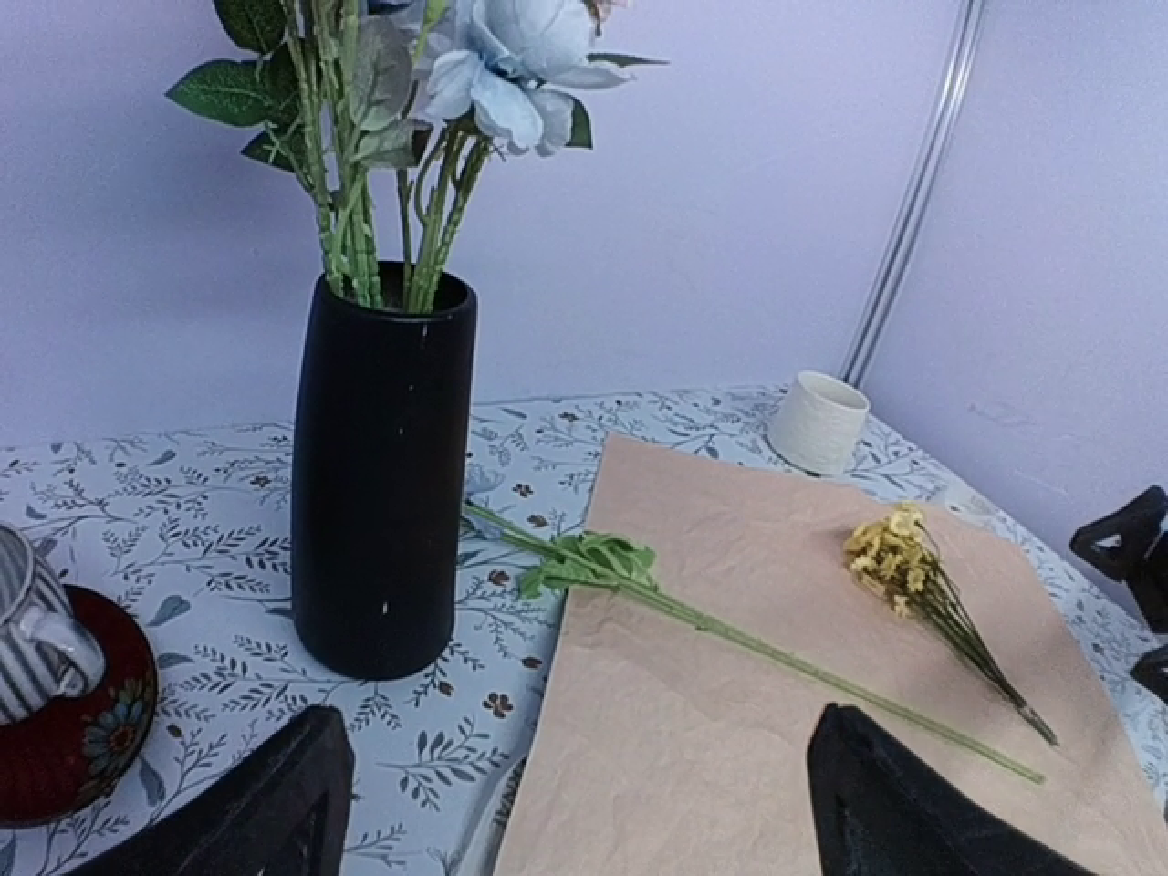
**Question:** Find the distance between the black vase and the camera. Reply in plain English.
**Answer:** Looks like 9.4 in.

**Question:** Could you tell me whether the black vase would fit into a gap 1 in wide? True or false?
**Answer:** false

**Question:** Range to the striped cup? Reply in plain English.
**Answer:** 7.9 in.

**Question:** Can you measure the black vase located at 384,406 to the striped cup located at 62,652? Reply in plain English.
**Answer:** They're about 7.6 in apart.

